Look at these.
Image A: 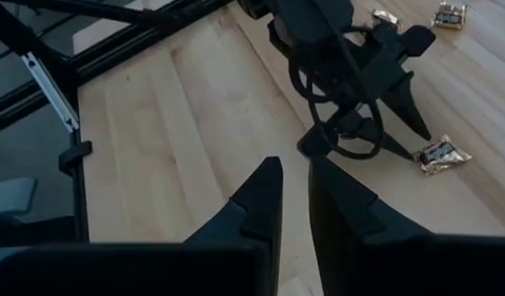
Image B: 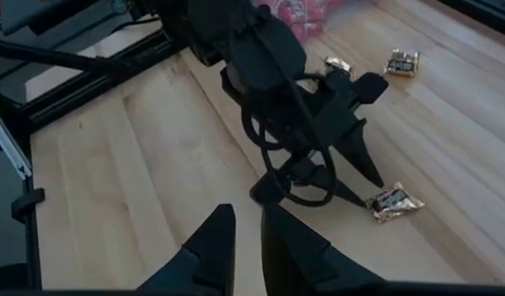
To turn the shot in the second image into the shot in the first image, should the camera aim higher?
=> no
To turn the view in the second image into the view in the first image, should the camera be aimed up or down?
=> down
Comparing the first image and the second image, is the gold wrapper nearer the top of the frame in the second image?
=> no
